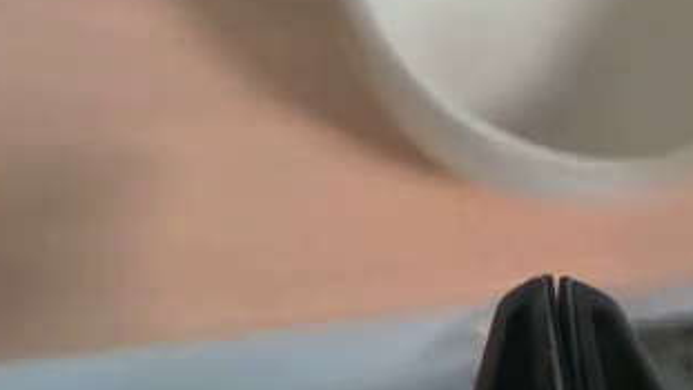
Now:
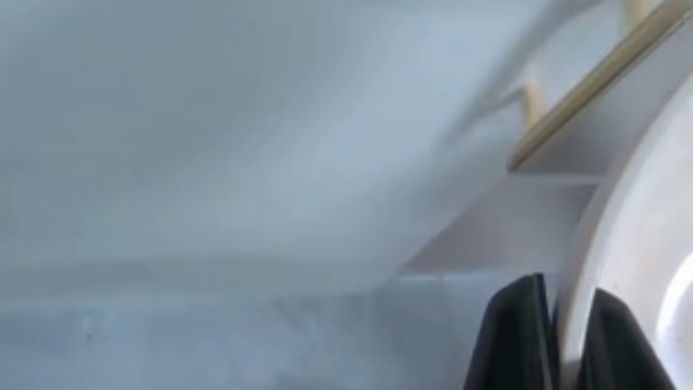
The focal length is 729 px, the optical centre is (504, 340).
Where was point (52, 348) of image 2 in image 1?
out of view
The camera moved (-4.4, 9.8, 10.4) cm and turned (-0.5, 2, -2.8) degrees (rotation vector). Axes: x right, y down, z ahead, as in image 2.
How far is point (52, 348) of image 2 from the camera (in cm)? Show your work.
Match in image 1: out of view, so can't triangulate
Estimated depth ≈ 74.5 cm
